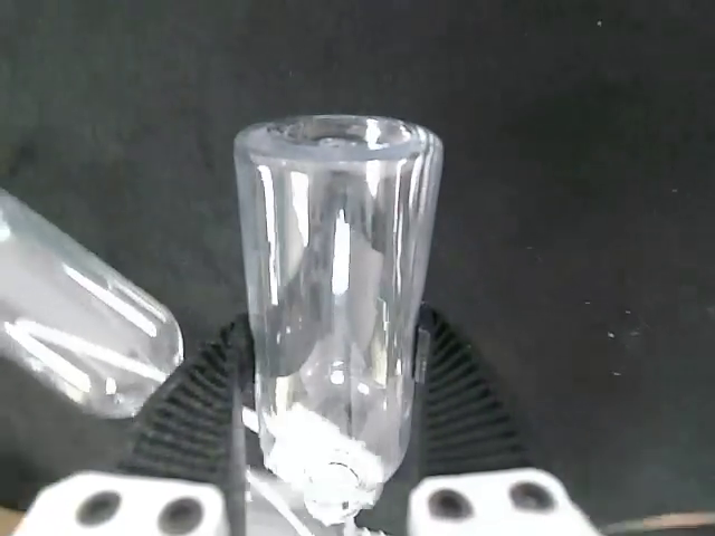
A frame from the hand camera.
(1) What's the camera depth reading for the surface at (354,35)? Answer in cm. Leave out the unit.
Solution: 15.1
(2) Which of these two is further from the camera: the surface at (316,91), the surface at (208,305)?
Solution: surface at (208,305)
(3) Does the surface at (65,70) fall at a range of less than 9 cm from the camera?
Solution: No
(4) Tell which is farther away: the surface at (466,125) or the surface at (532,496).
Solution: surface at (466,125)
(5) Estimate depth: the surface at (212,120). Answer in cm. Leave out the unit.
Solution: 16.7
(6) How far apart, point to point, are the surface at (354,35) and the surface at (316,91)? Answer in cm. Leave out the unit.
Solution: 2.0
